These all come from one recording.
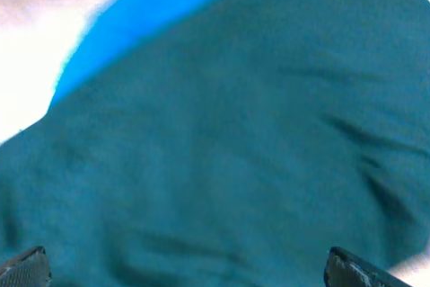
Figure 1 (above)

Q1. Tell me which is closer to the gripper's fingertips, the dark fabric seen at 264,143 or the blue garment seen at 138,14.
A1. the dark fabric

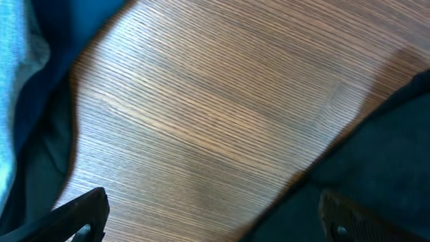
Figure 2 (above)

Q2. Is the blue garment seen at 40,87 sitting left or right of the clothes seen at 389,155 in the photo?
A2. left

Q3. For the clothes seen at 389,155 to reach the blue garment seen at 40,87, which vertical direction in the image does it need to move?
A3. up

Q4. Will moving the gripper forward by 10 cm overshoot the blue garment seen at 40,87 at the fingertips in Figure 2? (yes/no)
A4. yes

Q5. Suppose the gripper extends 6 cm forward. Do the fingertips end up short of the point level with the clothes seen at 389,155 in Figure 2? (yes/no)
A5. yes

